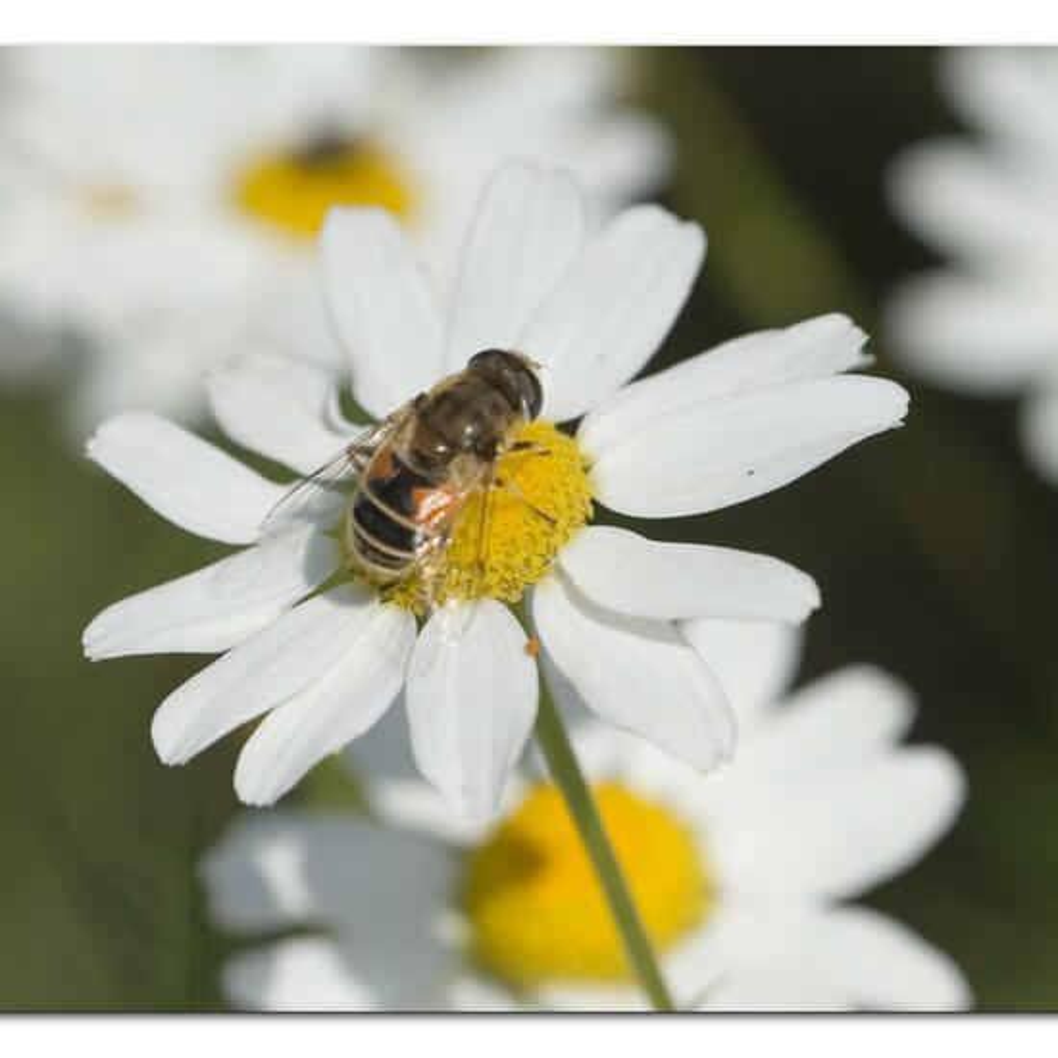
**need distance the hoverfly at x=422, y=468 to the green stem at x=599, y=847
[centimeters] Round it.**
~2 cm

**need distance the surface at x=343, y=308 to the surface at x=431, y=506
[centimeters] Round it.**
~2 cm

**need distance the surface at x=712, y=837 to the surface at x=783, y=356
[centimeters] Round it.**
~4 cm

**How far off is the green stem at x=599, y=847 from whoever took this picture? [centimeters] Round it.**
14 cm, roughly.

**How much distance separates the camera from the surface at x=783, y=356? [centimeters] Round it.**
That's 15 cm.

